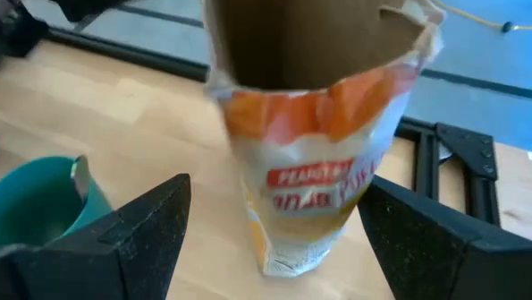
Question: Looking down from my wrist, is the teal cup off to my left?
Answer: Yep.

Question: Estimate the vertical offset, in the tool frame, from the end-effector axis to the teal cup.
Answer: Down: 3.5 inches.

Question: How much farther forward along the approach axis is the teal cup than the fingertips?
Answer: Approx. 4.5 inches.

